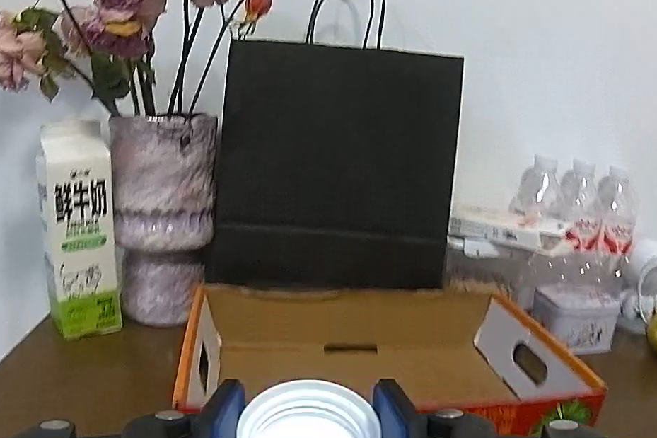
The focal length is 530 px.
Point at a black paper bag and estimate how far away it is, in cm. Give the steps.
Location: (334, 168)
Endpoints: (222, 129), (455, 153)
Size in pixels = sqrt((455 - 222)^2 + (153 - 129)^2) = 234 px
Actual size ≈ 25.1 cm
Depth = focal length * actual size / size in pixels = 530 * 25.1 / 234 = 56.9 cm
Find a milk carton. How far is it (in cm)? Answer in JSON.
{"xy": [75, 178], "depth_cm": 50.9}
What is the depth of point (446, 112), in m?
0.533
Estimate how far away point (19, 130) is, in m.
0.647
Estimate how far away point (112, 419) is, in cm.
41.6
